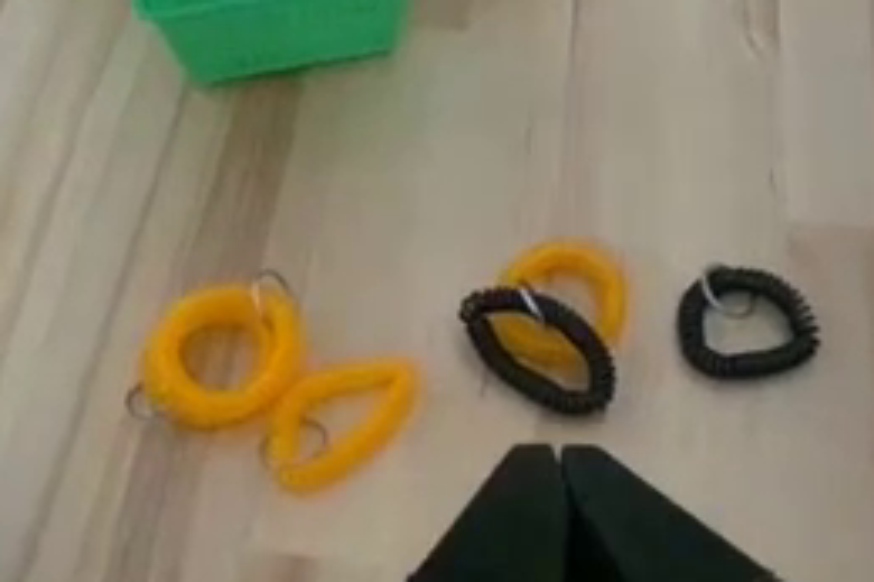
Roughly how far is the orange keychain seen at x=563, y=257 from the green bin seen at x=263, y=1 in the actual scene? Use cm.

approx 15.3 centimetres

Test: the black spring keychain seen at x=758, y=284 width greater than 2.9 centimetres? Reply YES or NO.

YES

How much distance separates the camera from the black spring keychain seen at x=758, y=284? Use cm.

Roughly 41.6 centimetres.

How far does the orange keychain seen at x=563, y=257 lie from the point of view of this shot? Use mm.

Maybe 420 millimetres.

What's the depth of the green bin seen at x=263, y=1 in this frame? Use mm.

422 millimetres, roughly.

